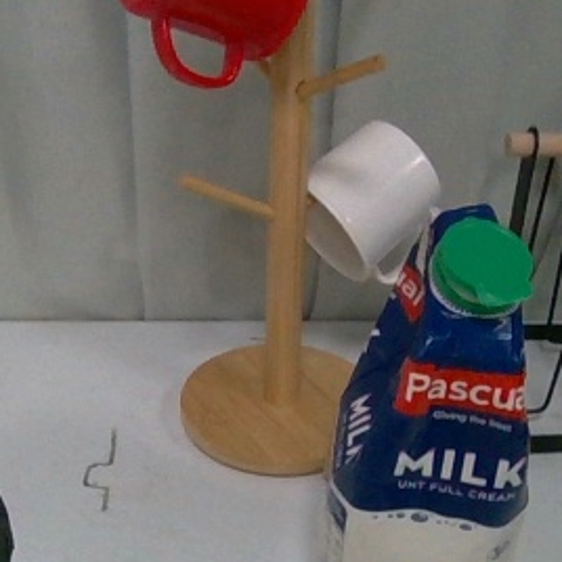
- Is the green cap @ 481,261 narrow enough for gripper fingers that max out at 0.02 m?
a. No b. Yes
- a.
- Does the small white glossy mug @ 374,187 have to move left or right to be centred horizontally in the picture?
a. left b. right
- a.
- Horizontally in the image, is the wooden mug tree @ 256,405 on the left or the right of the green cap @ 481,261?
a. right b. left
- b.
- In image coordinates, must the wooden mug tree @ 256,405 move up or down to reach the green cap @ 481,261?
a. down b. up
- b.
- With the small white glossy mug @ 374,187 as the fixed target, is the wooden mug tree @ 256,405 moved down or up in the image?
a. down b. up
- b.
